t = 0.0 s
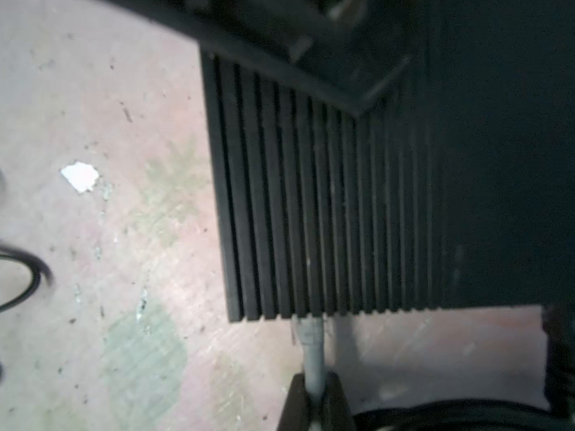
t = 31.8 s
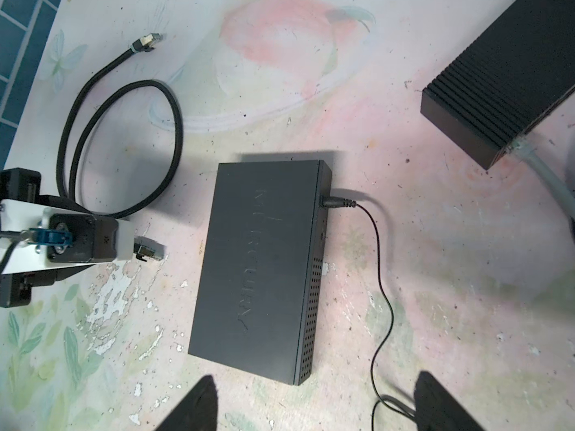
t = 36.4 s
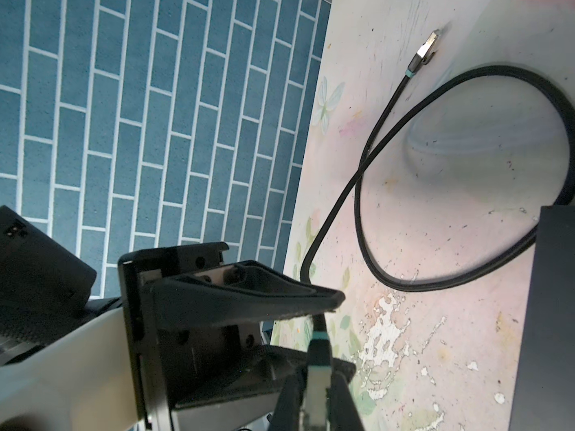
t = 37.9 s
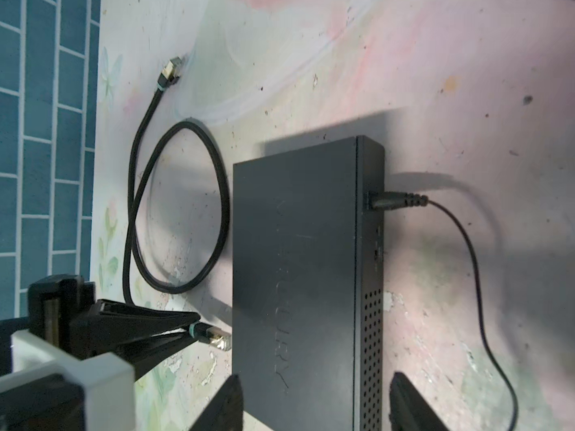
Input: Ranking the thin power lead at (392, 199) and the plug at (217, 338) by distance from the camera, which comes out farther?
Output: plug
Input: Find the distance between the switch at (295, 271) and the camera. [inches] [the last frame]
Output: 6.1
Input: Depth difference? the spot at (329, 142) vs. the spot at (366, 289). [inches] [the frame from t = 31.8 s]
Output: 1.6
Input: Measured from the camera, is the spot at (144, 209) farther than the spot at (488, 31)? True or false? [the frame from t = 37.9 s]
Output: true
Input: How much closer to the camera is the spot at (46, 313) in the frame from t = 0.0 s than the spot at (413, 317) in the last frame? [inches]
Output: 1.1
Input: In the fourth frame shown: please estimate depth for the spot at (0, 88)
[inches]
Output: 19.4
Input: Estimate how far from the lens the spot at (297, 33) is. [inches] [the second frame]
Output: 11.4
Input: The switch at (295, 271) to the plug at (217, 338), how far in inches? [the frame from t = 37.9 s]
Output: 4.3
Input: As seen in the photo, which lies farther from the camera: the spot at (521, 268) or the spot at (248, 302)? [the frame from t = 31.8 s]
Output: spot at (248, 302)
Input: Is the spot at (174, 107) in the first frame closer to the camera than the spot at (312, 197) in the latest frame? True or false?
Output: true
